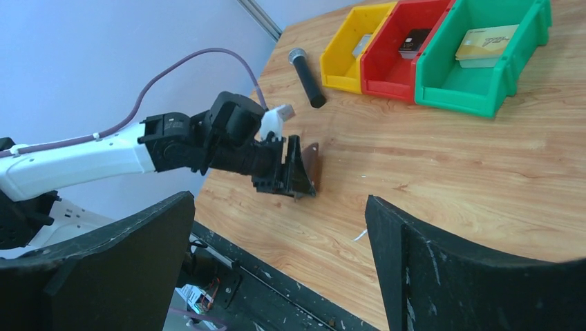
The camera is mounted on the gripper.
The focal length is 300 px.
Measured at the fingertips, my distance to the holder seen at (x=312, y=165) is 17.7 in.
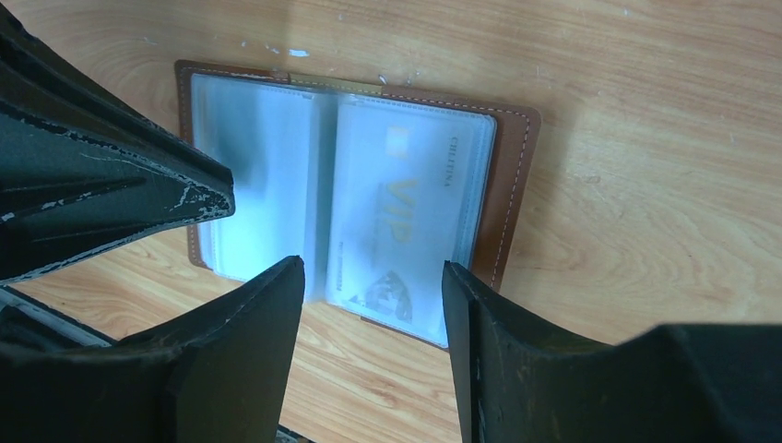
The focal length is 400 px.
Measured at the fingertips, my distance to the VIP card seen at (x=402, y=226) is 0.8 in.
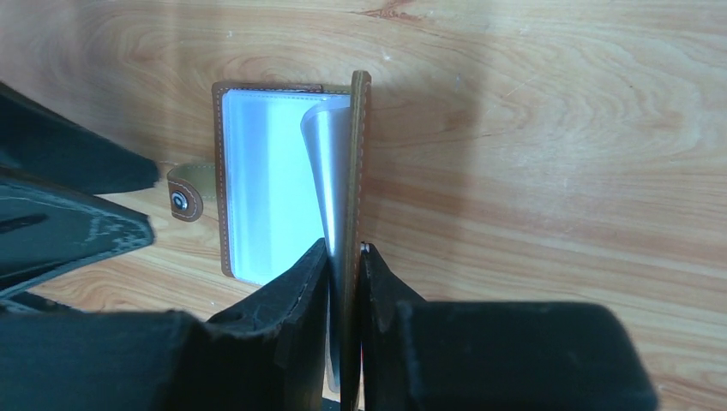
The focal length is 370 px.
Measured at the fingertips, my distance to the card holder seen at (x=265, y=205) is 2.0 in.
